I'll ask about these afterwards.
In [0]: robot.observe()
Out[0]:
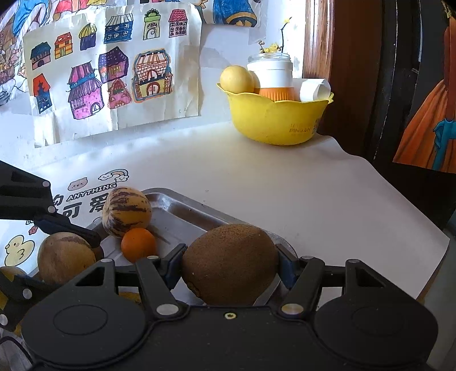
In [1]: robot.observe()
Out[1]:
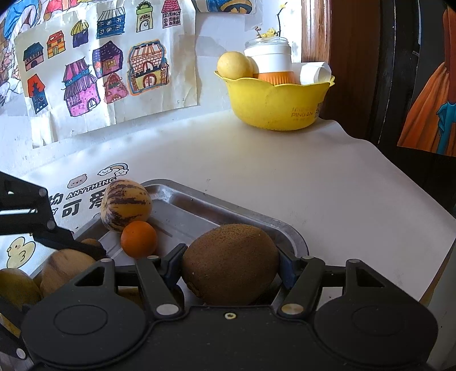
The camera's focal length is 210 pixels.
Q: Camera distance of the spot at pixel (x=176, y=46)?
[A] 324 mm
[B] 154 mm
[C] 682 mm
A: [A] 324 mm
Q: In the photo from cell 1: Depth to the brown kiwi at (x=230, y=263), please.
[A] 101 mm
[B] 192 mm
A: [A] 101 mm
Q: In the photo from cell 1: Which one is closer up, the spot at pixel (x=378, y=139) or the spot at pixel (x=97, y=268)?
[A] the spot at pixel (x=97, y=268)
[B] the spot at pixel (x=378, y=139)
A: [A] the spot at pixel (x=97, y=268)
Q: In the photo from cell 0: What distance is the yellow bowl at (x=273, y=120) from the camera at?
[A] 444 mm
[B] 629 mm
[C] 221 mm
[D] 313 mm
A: [D] 313 mm
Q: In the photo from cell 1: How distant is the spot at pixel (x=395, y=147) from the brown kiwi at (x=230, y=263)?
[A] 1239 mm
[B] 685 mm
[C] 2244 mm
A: [B] 685 mm
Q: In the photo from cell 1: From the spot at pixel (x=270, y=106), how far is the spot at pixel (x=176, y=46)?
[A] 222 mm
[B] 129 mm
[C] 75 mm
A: [A] 222 mm
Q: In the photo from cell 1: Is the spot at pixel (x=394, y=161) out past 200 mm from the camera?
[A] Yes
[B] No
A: [A] Yes
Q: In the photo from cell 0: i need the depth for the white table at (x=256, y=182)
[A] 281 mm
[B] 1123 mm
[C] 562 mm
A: [A] 281 mm
